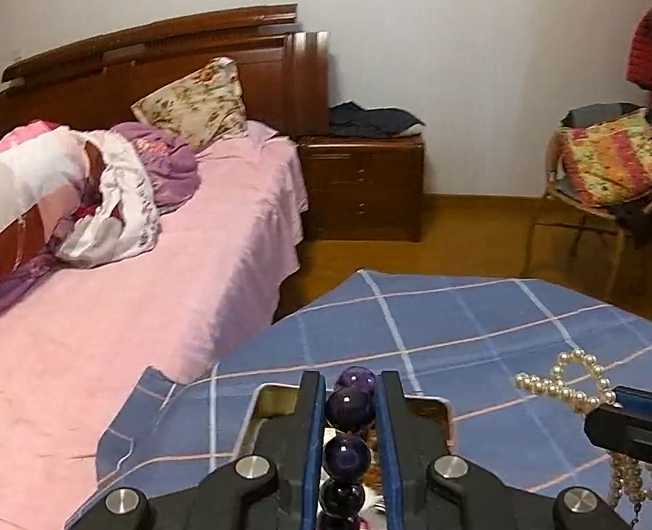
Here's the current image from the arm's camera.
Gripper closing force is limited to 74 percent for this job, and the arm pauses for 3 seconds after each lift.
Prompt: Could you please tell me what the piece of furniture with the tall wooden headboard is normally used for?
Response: It is normally used for sleeping or resting on.

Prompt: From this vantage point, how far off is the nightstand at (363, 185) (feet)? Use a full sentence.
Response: From the look of it, the nightstand at (363, 185) is 5.9 feet from the camera.

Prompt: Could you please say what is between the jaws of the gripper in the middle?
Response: A string of dark purple beads

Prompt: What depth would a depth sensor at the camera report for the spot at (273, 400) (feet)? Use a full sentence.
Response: The camera is separated from the spot at (273, 400) by 1.1 feet.

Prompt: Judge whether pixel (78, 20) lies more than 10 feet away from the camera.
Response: no

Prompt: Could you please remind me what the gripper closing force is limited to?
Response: The gripper closing force is limited to 74 percent.

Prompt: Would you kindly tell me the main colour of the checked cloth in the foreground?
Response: The checked cloth is mainly blue.

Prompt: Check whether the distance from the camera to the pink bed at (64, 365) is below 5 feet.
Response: yes

